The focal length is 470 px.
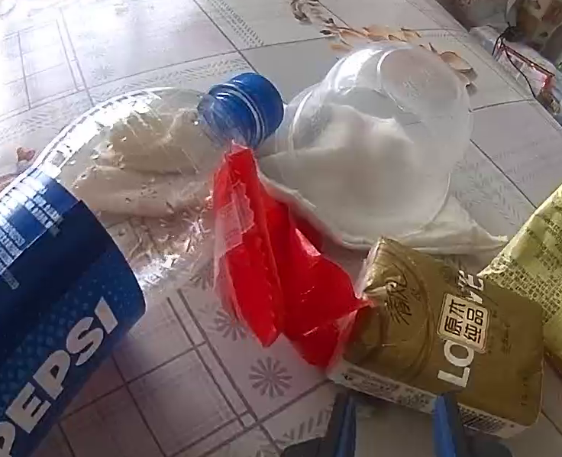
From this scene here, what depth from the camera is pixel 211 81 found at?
0.264 metres

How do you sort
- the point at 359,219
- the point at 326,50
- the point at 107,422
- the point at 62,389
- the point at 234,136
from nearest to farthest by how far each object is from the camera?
the point at 62,389
the point at 107,422
the point at 234,136
the point at 359,219
the point at 326,50

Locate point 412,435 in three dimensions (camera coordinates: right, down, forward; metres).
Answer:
(0.046, 0.075, 0.154)

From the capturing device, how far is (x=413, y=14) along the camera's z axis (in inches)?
14.97

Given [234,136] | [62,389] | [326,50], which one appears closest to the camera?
[62,389]

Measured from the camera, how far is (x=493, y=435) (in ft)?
0.515

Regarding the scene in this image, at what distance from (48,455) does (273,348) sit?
9.2 centimetres

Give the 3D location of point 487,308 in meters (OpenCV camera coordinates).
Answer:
(0.076, 0.029, 0.160)

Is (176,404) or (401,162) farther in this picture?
(401,162)

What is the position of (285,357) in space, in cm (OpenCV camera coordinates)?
(0.1, 4.7, 16.8)

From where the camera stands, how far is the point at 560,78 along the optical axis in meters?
1.276

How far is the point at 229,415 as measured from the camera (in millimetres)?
151

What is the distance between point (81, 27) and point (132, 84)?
0.290 ft

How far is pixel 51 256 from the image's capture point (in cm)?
10.7

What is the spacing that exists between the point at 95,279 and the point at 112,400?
0.057 meters

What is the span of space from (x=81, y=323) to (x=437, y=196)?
167mm

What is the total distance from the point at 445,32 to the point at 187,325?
0.337 m

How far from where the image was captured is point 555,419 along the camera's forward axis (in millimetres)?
162

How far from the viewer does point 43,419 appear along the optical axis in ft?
0.350

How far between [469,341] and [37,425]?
0.464 ft

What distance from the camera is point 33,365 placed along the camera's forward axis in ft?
0.331

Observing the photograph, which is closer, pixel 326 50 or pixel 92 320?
pixel 92 320
